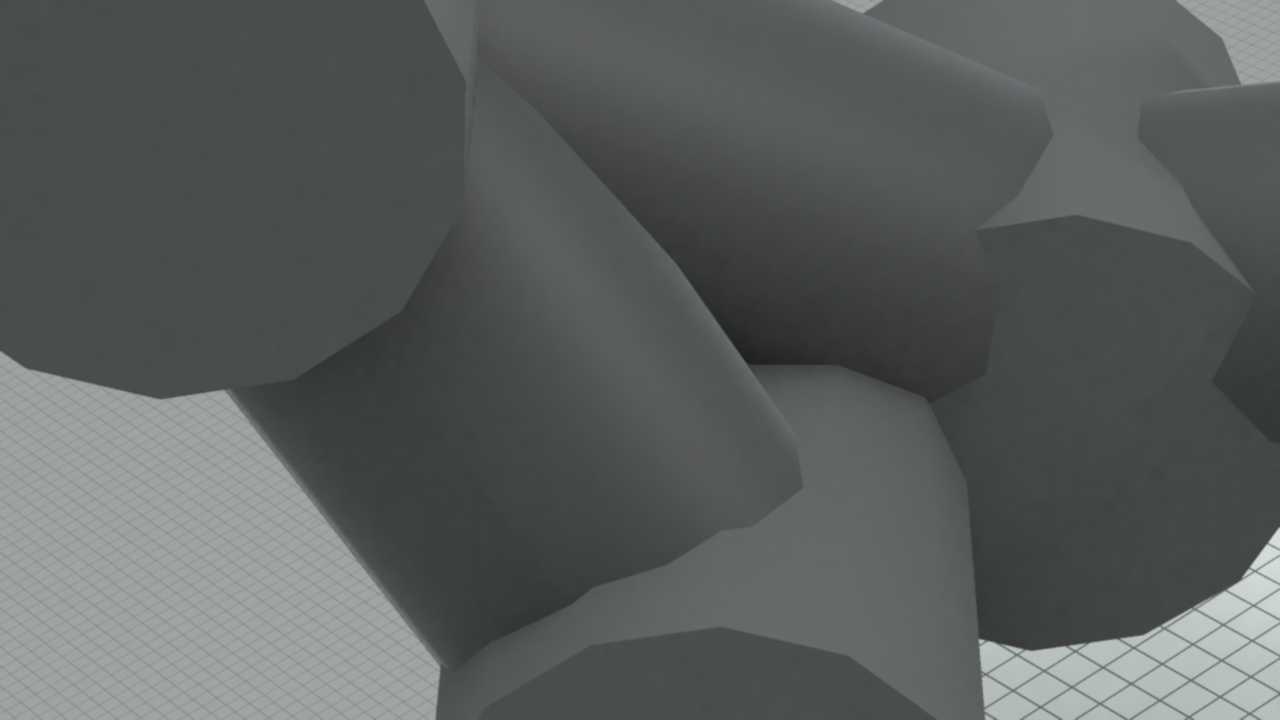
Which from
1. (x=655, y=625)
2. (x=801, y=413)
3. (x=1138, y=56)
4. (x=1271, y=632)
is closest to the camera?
(x=655, y=625)

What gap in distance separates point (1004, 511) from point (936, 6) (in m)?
0.12

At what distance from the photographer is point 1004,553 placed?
0.88 m

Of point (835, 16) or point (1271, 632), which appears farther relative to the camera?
point (1271, 632)

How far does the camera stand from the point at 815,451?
0.81 m

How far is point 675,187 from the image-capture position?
78.5cm

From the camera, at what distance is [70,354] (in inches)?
28.66

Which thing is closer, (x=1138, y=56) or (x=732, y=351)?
(x=732, y=351)

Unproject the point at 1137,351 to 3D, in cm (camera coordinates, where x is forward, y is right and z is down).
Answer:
(85.2, 9.8, -0.2)

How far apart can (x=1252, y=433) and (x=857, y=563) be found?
0.375 ft

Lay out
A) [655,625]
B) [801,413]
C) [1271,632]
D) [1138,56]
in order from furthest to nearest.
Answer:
[1271,632] → [1138,56] → [801,413] → [655,625]

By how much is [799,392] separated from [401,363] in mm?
107

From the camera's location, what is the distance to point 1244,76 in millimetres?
2566

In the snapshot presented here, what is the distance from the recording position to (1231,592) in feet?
3.33

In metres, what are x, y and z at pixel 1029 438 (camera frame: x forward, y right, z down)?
(0.863, 0.078, 0.016)

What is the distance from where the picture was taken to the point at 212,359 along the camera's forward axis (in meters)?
0.73

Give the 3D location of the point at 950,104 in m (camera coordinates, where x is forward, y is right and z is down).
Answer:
(0.840, 0.060, -0.049)

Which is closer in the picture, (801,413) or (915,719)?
(915,719)

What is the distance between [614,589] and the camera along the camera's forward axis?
77.1 centimetres

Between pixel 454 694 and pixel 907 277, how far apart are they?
121 millimetres

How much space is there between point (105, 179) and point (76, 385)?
181.3cm

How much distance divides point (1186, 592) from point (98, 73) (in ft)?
0.94

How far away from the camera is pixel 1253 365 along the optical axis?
33.46 inches
